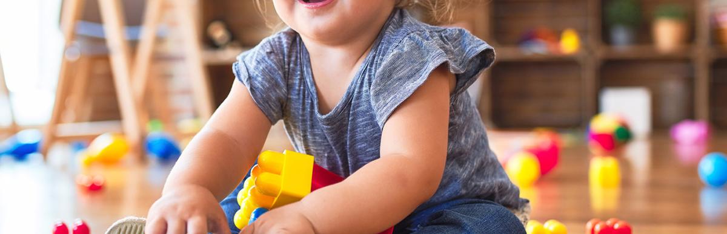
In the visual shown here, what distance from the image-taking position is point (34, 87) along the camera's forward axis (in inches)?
144

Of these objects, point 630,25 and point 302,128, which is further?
point 630,25

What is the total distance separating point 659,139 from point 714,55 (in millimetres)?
758

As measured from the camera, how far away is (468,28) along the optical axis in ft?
11.7

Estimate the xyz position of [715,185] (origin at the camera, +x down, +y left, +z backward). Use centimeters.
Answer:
(13, -68, -153)

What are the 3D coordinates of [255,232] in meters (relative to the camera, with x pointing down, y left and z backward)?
(0.09, 0.08, -0.59)

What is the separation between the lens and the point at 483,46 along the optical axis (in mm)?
777

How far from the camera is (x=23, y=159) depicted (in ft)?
7.65

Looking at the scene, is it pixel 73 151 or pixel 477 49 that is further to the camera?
pixel 73 151

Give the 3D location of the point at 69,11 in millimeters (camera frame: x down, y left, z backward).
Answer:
(-304, 848, -2262)

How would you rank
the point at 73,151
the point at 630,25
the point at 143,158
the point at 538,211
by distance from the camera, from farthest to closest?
the point at 630,25 → the point at 73,151 → the point at 143,158 → the point at 538,211

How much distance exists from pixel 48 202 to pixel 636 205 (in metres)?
1.02

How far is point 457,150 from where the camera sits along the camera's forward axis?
82 cm

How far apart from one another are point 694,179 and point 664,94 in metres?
2.20

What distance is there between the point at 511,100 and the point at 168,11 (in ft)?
5.57

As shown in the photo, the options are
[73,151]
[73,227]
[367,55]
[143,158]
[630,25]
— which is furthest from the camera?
[630,25]

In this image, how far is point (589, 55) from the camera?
3.57m

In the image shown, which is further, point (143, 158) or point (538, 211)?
point (143, 158)

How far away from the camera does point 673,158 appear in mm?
2141

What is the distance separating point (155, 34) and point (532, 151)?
1.30m

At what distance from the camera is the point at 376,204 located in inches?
25.0

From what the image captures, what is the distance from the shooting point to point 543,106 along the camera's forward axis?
3.84 metres

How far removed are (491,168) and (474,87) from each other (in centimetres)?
214
